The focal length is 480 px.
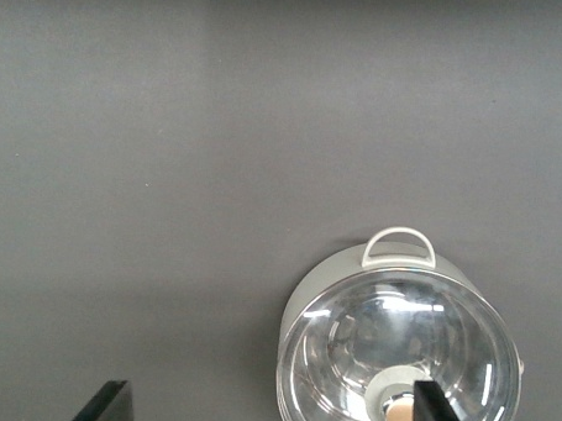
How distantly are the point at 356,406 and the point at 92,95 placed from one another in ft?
1.597

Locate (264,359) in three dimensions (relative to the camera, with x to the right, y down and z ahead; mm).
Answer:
(-20, 192, 606)

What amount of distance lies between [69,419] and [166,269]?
9.76 inches

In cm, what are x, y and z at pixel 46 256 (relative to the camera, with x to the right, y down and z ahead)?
(-29.6, 5.8, 60.8)

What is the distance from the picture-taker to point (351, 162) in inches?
22.51

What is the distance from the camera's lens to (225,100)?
22.58 inches

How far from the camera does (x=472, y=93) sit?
0.555m

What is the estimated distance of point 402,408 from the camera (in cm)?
39.7

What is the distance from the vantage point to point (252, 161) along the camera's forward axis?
0.579 metres

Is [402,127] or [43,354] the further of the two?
[43,354]

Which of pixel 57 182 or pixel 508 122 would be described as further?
pixel 57 182

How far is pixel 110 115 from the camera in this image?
584 millimetres

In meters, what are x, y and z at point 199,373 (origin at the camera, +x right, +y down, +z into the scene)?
(-0.105, 0.211, 0.613)

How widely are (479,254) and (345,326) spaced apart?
18.6 cm

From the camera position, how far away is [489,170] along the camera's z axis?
56.3 cm

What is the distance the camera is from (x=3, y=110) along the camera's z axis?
0.591 m

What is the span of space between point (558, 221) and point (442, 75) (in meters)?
0.225

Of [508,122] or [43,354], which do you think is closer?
[508,122]

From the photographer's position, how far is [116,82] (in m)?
0.579

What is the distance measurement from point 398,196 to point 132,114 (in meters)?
0.334

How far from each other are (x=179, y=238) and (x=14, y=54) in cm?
29.4
